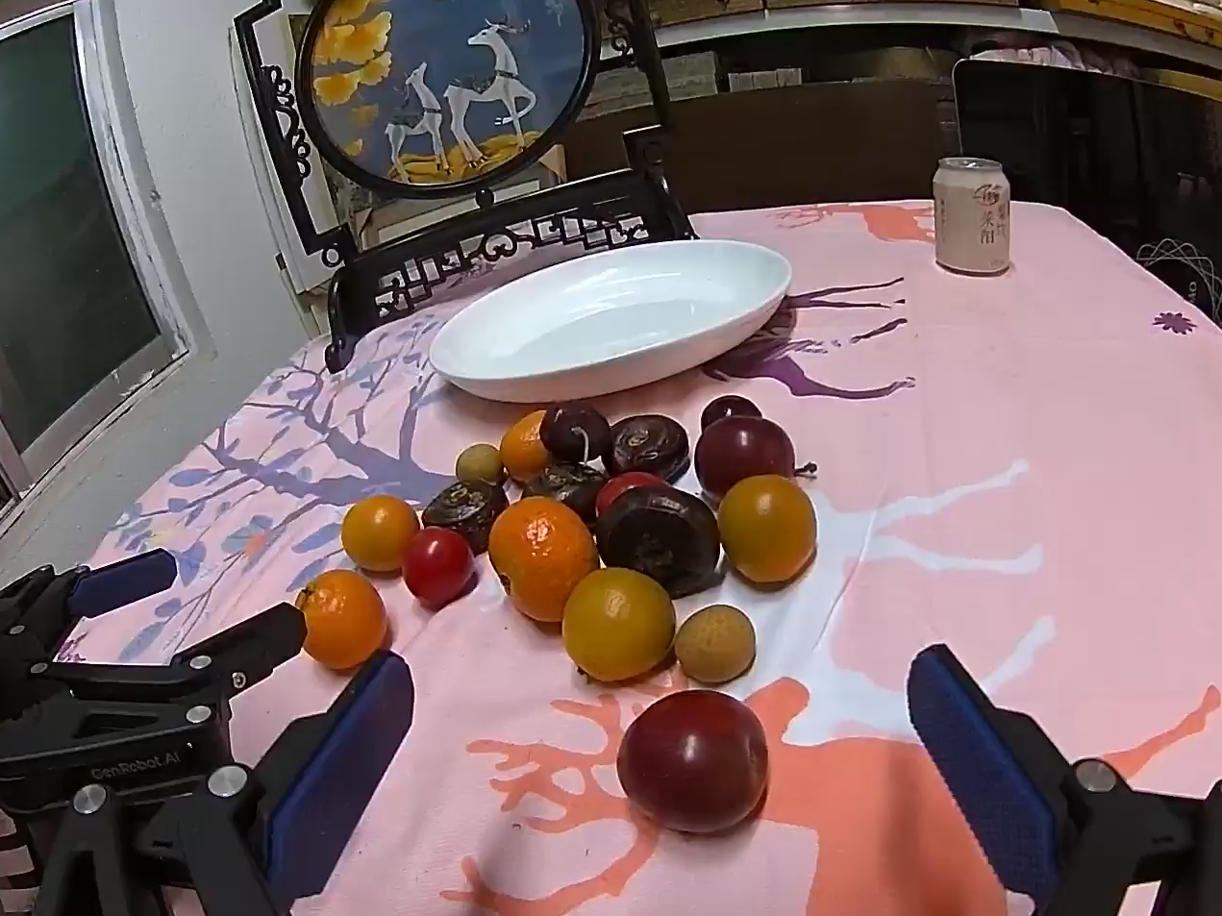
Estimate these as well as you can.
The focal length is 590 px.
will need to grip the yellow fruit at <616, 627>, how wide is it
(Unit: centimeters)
~3.6 centimeters.
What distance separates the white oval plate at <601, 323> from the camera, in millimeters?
~438 millimeters.
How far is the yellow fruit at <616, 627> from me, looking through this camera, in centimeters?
~17.7 centimeters.
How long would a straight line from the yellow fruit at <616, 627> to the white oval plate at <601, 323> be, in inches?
~12.2 inches.
